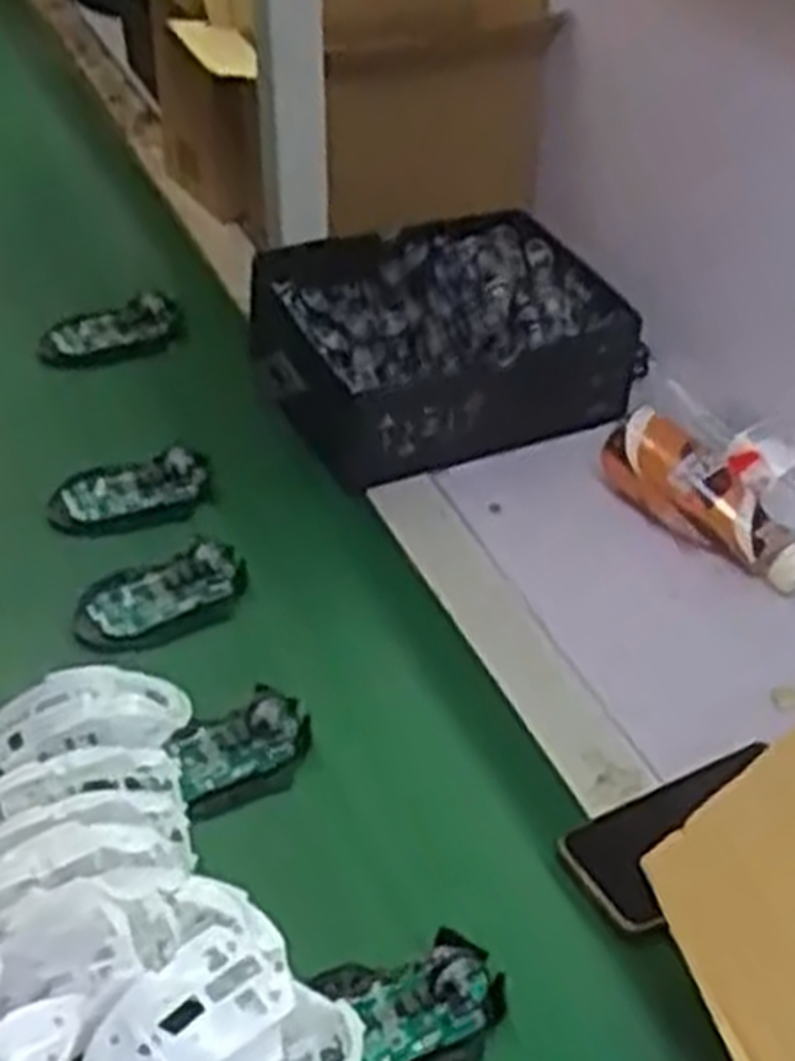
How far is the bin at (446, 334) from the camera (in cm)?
102.8
